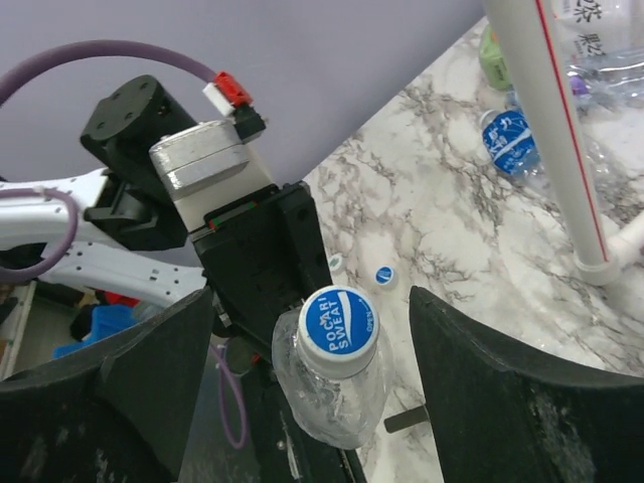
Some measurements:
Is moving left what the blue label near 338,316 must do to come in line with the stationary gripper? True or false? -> True
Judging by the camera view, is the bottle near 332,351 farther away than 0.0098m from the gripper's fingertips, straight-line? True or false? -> True
